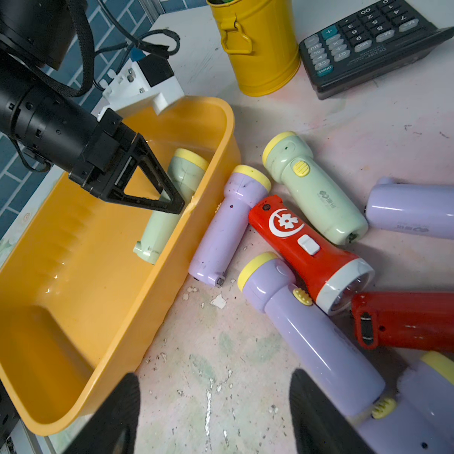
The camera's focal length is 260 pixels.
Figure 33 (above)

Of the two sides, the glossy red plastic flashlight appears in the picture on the right.
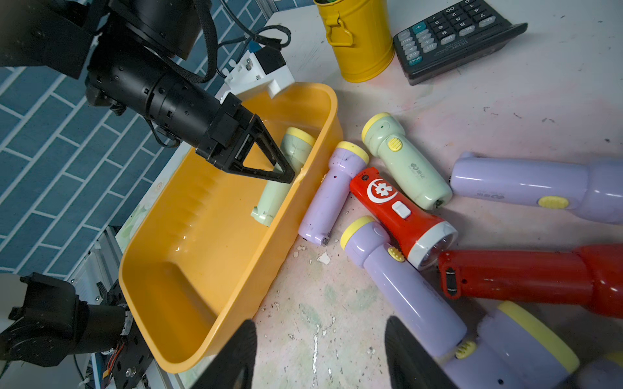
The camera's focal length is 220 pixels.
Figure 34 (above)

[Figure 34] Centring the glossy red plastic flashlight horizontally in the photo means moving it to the left.
